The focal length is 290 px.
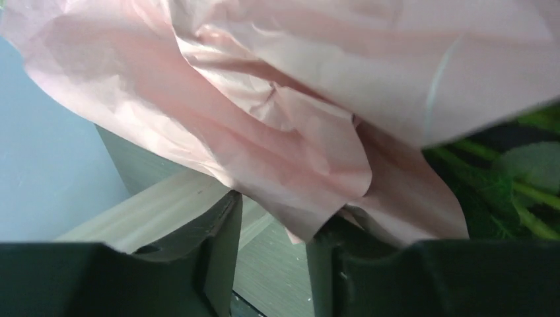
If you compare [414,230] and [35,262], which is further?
[414,230]

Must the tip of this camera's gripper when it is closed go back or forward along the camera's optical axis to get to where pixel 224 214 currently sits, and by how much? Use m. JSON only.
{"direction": "back", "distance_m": 0.043}

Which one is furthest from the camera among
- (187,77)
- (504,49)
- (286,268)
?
(286,268)

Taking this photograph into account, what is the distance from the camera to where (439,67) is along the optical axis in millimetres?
88

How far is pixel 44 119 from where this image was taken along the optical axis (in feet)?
1.879

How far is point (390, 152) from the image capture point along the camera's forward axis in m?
0.120

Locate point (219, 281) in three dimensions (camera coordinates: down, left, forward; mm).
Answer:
(38, 18, 90)

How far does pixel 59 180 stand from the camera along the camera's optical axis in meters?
0.614

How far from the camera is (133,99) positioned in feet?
0.490

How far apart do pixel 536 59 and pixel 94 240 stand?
0.694ft

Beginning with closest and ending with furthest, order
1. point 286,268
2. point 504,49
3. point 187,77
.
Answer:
point 504,49 < point 187,77 < point 286,268

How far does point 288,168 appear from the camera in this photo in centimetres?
11.7

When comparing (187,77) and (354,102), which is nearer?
(354,102)

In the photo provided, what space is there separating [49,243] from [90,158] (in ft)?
2.404

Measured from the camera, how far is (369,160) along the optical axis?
0.400 feet

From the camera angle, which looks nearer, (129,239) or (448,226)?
(448,226)

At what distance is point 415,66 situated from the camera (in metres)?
0.090

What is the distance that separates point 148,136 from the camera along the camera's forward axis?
151 millimetres

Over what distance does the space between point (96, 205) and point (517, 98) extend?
79.1 cm

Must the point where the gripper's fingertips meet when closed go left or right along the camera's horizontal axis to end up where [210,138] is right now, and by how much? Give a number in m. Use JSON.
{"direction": "left", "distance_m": 0.027}

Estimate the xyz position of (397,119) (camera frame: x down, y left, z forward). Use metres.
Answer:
(-0.015, -0.042, 0.098)

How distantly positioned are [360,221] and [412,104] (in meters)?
0.047

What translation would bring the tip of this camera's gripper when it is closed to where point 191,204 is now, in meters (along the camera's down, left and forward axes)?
(0.011, 0.054, 0.043)

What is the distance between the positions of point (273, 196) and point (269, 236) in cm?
18.0

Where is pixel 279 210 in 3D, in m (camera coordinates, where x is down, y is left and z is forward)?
(0.020, -0.001, 0.117)

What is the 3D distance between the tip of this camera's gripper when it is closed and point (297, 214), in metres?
0.039
